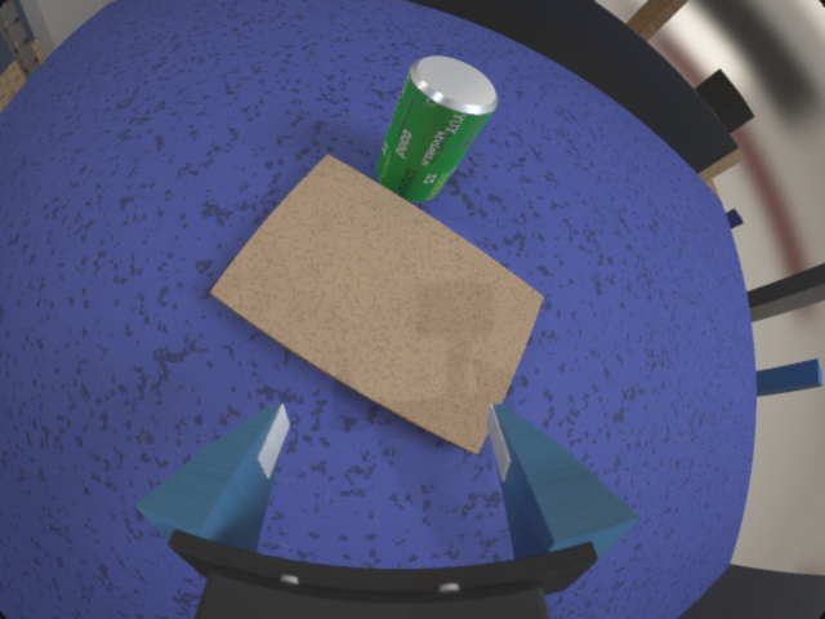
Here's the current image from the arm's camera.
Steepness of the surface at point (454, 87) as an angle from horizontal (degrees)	0
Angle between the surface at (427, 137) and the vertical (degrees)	0
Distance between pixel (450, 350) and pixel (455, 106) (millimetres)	166
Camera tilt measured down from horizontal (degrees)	68
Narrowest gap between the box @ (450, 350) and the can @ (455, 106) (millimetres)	16
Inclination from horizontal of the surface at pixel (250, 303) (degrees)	0
